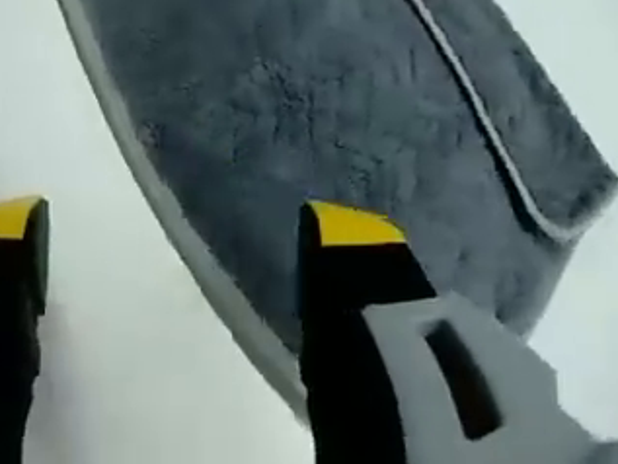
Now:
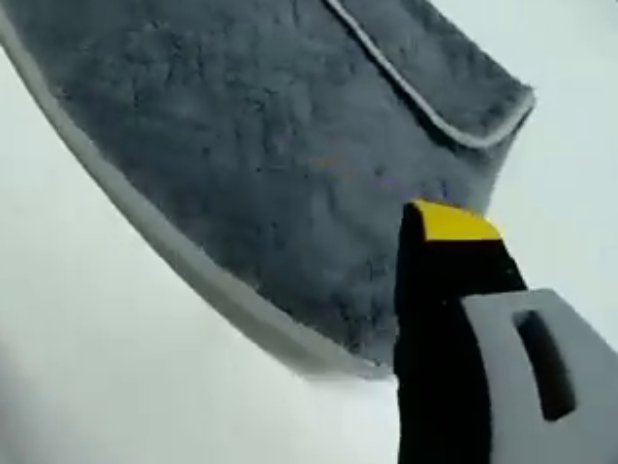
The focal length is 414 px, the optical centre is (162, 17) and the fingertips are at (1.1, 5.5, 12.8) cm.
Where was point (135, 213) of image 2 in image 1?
[215, 291]
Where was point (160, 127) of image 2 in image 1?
[259, 193]
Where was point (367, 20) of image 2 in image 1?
[480, 81]
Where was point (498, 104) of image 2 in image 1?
[587, 192]
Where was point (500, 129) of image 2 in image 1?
[584, 221]
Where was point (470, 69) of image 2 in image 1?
[568, 148]
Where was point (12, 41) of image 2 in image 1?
[95, 64]
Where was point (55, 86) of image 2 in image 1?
[142, 127]
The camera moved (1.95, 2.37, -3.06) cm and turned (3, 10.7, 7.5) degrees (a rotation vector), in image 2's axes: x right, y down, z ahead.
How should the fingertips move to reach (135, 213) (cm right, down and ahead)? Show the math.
In image 1: (215, 291)
Lens distortion: too large to triangulate
Depth by eye: about 15.5 cm
Right of the camera: about -1.1 cm
Down from the camera: about 8.0 cm
Offset = (right, down, depth) - fingertips = (-1.1, 8.0, 15.5) - (1.1, 5.5, 12.8) = (-2.2, 2.5, 2.7) cm
If I closed now, would that point be between the fingertips? no
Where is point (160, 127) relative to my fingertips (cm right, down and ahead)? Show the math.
In image 1: (259, 193)
Lens distortion: too large to triangulate
Depth by eye: about 18.3 cm
Right of the camera = (x - centre x) * depth / focal length = (160 - 162) * 18.3 / 414 = -0.1 cm
Down from the camera = (y - centre y) * depth / focal length = (127 - 17) * 18.3 / 414 = 4.9 cm
Offset = (right, down, depth) - fingertips = (-0.1, 4.9, 18.3) - (1.1, 5.5, 12.8) = (-1.2, -0.6, 5.5) cm
If I closed now, would that point be between the fingertips? no
